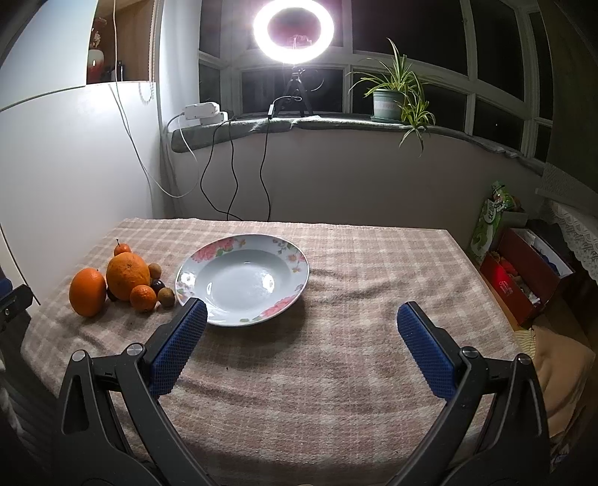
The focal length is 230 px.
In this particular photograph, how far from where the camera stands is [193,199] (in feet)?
2.417

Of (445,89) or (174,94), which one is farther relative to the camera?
(445,89)

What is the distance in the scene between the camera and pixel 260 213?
0.757m

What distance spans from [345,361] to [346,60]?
1435 mm

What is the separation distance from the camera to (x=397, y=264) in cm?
34.2

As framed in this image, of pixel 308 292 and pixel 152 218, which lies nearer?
pixel 308 292

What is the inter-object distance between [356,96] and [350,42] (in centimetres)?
36.2

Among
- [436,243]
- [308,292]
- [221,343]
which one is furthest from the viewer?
[436,243]

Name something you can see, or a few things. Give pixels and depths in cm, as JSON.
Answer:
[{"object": "checked cloth", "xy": [336, 354], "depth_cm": 21.2}, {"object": "plate", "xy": [295, 274], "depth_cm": 29.3}]

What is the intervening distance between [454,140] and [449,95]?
2.998 ft

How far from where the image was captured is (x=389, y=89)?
564 mm

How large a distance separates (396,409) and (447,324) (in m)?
0.132

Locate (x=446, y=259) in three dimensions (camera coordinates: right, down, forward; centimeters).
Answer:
(25.7, 4.2, 34.6)

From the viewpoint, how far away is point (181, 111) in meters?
0.717

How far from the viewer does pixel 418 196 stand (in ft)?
2.252

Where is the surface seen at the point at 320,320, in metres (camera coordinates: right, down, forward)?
(0.024, 0.098, 0.255)

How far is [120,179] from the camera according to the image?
485 mm

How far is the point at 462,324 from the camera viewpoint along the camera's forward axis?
22.5 centimetres
